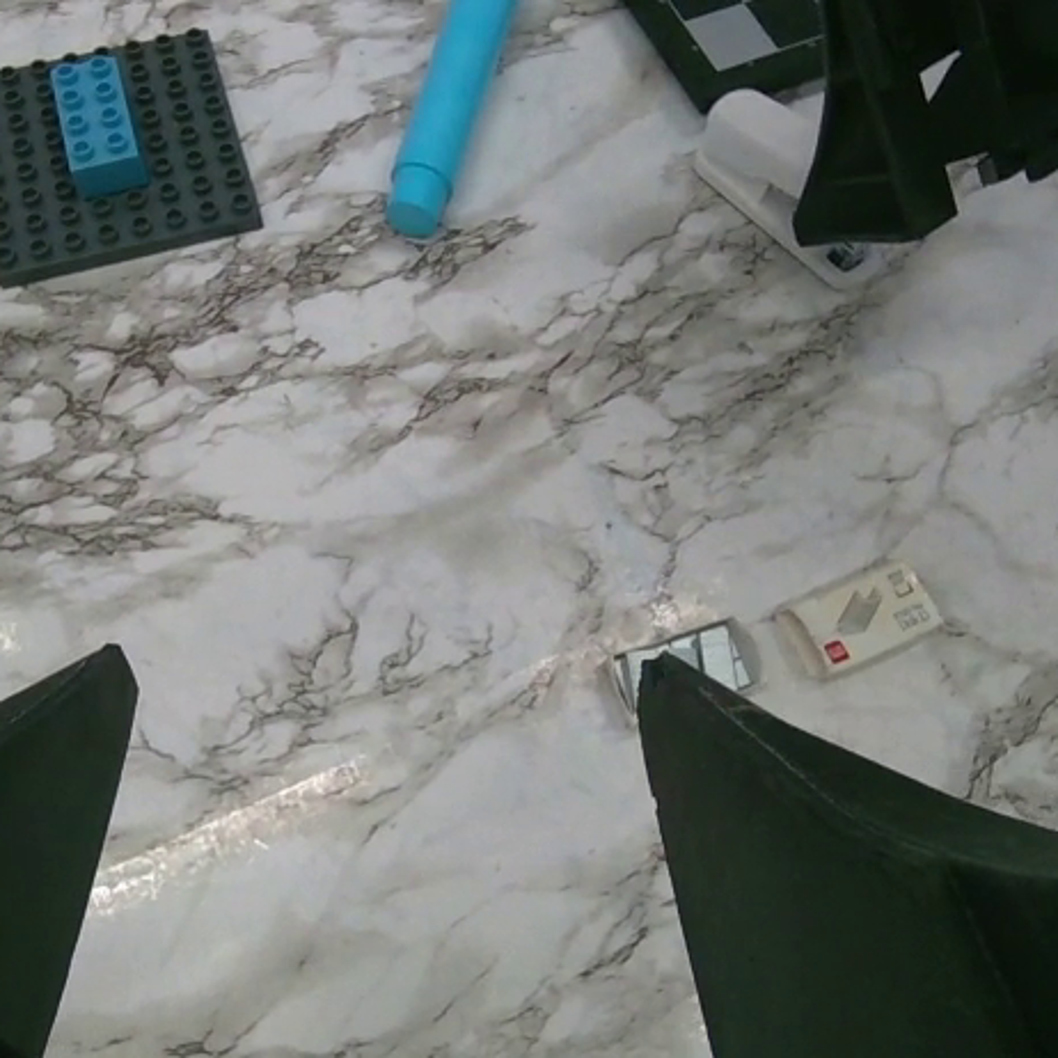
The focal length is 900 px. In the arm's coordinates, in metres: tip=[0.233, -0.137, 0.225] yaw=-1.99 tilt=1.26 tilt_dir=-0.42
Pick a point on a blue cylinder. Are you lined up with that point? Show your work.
Blue cylinder: pixel (468, 46)
Going straight down, the gripper lands at: (401, 814)
Offset right in the image ≈ 0.029 m
Offset up in the image ≈ 0.357 m
Image right, in the arm's axes = (cos(yaw), sin(yaw)) = (cos(-1.99), sin(-1.99)) = (-0.407, -0.913)
Image up, in the arm's axes = (-sin(yaw), cos(yaw)) = (0.913, -0.407)
Move = offset right · image right + offset up · image up = 0.029 · (-0.407, -0.913) + 0.357 · (0.913, -0.407) = (0.314, -0.172) m
Goal = tip + move = (0.233, -0.137) + (0.314, -0.172) = (0.547, -0.309) m
Distance to move = √(0.314² + (-0.172)²) = 0.358 m
Lined up (within 0.02 m)? 0.358 ≥ 0.02, so no
